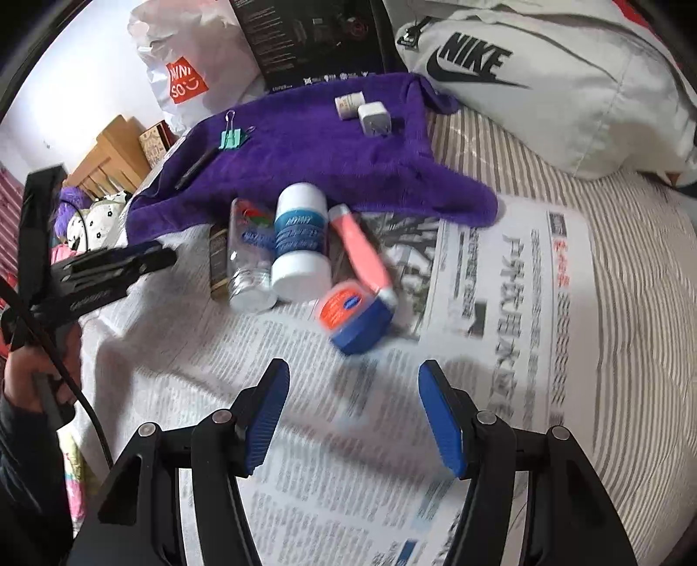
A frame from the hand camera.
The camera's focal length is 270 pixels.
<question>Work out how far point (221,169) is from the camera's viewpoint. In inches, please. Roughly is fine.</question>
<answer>11 inches</answer>
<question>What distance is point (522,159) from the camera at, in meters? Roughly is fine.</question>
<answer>0.19 meters</answer>
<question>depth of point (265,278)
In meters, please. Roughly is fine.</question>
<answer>0.16 meters</answer>
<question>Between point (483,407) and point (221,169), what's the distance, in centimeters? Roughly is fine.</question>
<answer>34 centimeters</answer>
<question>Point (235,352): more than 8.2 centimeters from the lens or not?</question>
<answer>Yes</answer>
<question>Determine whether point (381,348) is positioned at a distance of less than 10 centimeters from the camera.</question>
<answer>No</answer>
